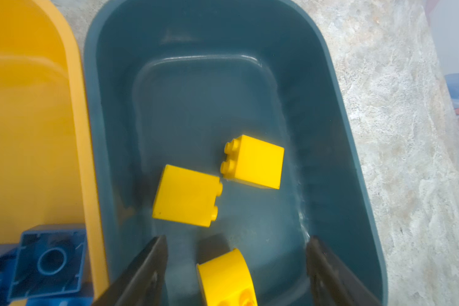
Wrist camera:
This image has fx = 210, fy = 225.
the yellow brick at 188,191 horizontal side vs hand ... Left.
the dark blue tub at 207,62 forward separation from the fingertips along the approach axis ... 0.14 metres.
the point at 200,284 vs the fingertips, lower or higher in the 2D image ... Lower.
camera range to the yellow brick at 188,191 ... 0.14 metres.
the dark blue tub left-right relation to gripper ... Left.
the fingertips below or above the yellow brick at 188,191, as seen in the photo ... Below.
